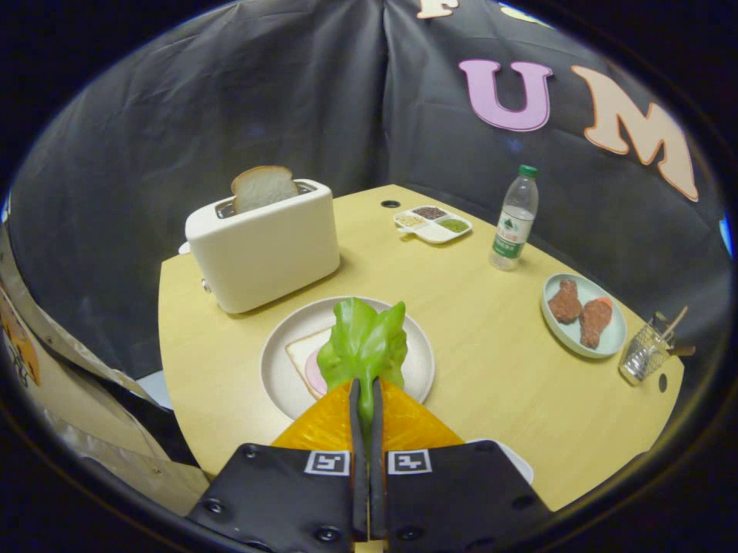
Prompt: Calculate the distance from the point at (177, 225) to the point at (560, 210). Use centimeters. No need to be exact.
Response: 115 centimeters

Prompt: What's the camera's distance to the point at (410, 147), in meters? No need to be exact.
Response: 0.74 meters

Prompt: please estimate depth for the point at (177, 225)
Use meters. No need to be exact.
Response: 0.65 meters

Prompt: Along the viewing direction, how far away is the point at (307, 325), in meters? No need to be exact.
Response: 0.32 meters

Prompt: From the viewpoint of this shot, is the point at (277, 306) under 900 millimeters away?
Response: Yes

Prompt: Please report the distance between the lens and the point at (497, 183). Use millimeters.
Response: 608 millimeters

